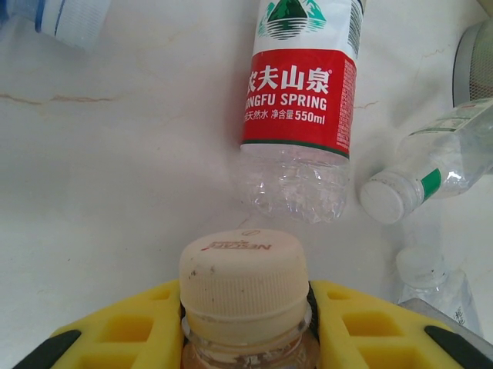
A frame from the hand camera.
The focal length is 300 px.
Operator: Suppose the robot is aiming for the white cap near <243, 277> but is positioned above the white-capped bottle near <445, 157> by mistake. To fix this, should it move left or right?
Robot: left
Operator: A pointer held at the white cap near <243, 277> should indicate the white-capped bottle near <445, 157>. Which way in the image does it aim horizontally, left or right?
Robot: right
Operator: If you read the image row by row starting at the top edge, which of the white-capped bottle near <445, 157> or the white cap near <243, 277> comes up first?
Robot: the white-capped bottle
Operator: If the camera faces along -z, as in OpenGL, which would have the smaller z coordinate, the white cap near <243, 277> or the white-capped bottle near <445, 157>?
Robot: the white-capped bottle
